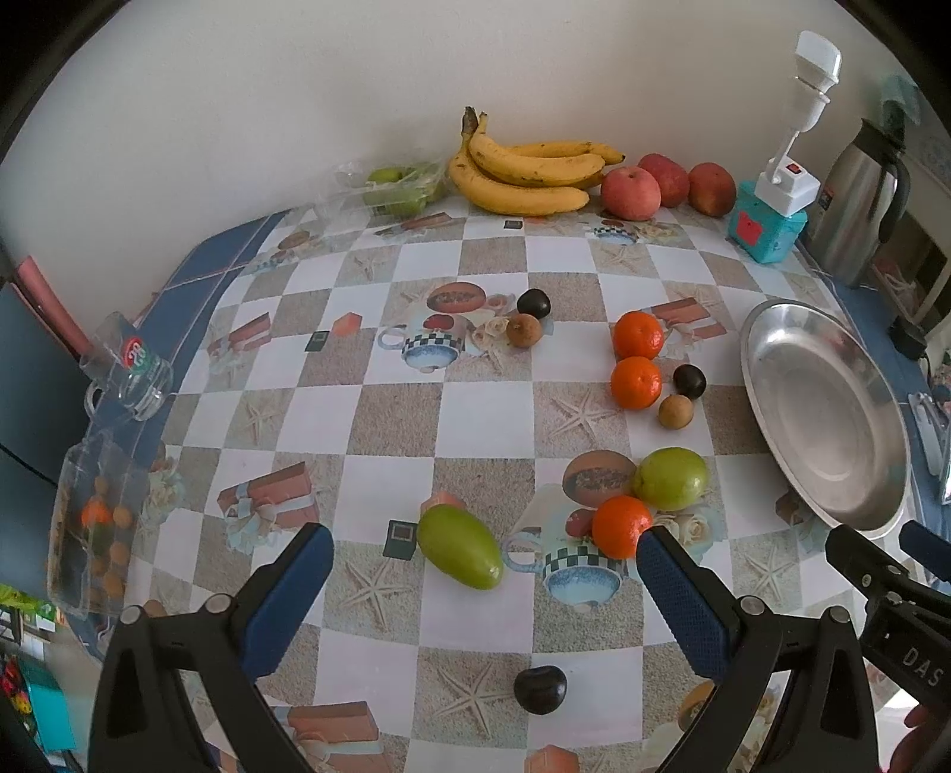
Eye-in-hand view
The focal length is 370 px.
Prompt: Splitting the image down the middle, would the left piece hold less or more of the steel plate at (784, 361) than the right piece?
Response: less

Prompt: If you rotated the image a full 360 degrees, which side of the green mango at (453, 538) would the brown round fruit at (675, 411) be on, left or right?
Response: right

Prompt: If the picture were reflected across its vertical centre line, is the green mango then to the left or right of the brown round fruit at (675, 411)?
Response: right

